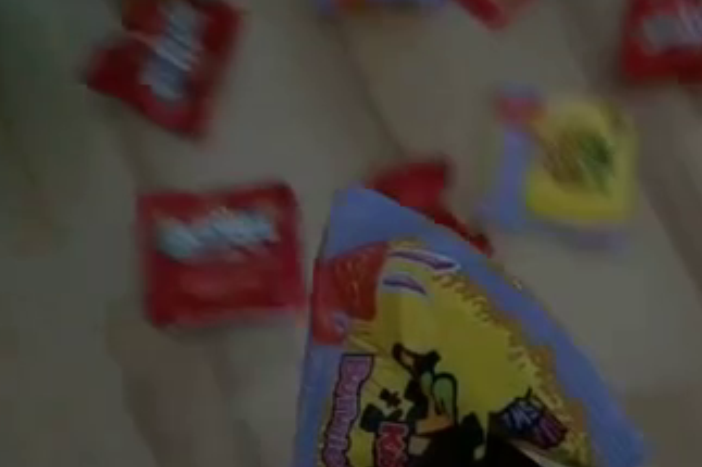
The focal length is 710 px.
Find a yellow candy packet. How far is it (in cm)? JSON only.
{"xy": [566, 161], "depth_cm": 37.6}
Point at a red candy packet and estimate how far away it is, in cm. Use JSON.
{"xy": [687, 44], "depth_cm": 37.8}
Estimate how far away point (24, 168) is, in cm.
37.7
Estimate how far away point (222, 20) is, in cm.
38.0
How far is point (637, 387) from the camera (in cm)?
37.0
